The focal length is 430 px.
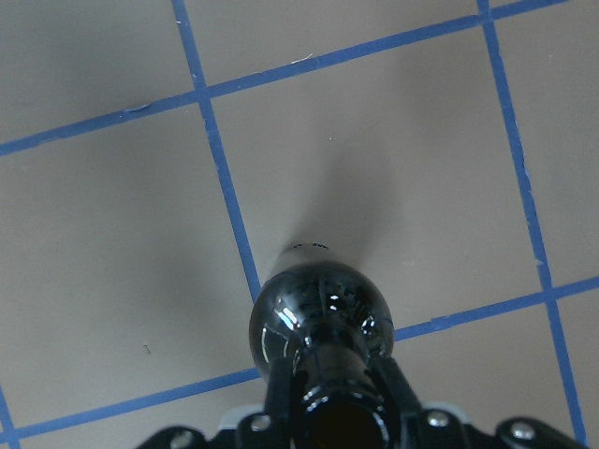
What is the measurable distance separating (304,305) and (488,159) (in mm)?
238

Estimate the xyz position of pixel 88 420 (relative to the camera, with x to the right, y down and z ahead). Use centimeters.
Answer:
(-18.9, 17.3, 37.5)

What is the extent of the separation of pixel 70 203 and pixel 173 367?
16.4cm

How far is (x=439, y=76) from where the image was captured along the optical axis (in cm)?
35.7

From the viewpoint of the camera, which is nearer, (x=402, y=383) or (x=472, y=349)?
(x=402, y=383)

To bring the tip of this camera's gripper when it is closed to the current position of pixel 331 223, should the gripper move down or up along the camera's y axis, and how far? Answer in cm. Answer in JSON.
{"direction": "up", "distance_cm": 5.9}

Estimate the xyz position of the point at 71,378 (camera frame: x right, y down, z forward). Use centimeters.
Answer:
(-20.2, 13.6, 37.3)

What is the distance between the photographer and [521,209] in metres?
0.364

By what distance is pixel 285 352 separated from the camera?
0.194m

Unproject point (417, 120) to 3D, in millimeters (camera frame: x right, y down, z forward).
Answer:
(94, -84, 359)

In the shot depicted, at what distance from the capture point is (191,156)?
36.1 cm

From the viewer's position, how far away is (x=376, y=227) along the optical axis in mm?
365

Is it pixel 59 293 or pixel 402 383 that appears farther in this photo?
pixel 59 293

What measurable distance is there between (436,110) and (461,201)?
7.9 cm

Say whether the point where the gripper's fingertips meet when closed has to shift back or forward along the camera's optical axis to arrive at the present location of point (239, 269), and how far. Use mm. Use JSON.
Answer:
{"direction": "forward", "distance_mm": 207}

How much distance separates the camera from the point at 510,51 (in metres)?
0.356

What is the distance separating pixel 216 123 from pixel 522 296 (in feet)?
0.977

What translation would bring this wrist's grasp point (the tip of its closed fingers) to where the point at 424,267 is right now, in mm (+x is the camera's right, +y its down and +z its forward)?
(90, -21, 208)

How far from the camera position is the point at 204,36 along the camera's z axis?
0.354 metres

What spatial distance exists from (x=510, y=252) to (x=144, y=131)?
324 mm

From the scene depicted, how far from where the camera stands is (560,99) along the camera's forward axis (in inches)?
14.10

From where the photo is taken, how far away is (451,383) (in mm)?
374

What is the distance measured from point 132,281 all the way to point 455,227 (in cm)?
27.7

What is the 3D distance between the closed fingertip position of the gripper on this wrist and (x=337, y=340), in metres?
0.019
